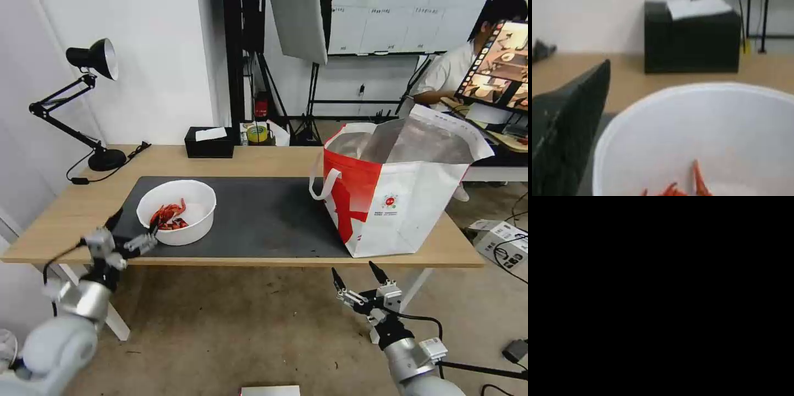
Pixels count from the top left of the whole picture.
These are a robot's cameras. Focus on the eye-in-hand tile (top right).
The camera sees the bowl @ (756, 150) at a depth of 337 mm.
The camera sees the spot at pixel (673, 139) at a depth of 336 mm.
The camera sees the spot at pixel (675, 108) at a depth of 339 mm.
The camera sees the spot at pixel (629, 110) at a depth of 306 mm.
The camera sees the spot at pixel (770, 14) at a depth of 2969 mm.
